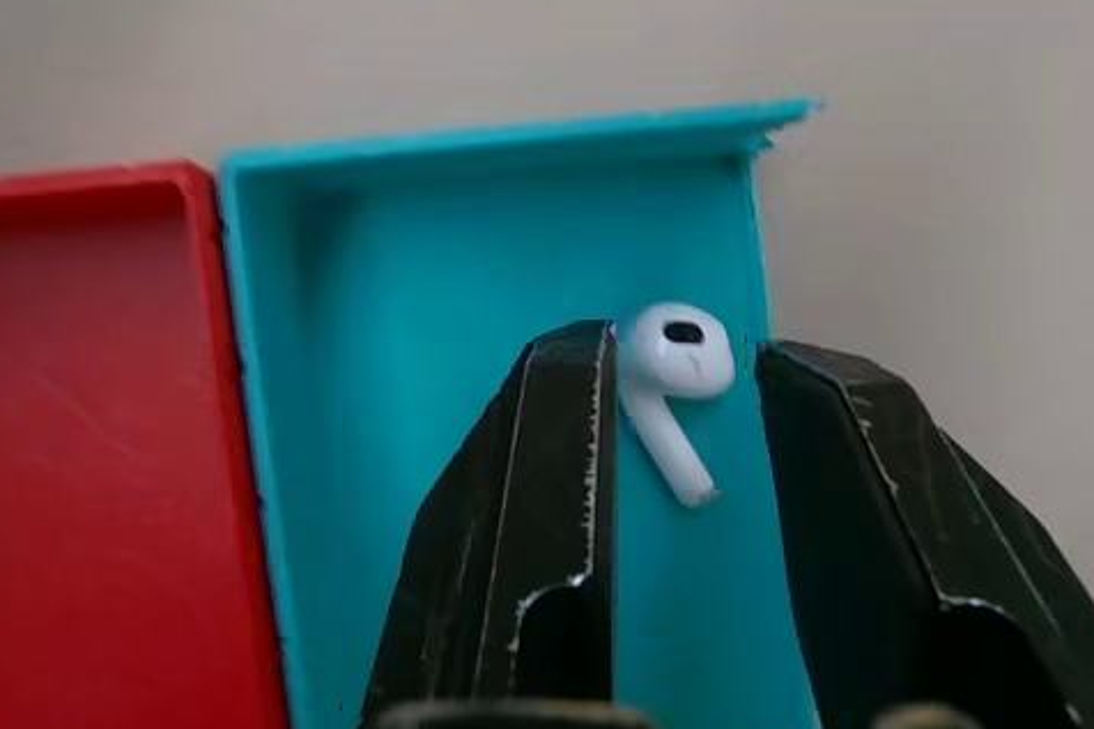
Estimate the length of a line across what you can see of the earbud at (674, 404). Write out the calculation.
Actual size ≈ 3.2 cm
Edges: (671, 492), (678, 301)
Size in pixels = √((678 - 671)² + (492 - 301)²) = 191 px
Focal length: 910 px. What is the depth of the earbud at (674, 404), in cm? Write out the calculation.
Depth = focal length · actual size / size in pixels = 910 · 3.2 / 191 = 15.2 cm
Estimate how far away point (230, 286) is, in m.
0.127
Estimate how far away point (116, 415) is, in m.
0.142
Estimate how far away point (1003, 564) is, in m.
0.064
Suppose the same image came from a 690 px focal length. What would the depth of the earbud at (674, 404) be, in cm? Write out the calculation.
Depth = focal length · actual size / size in pixels = 690 · 3.2 / 191 = 11.6 cm
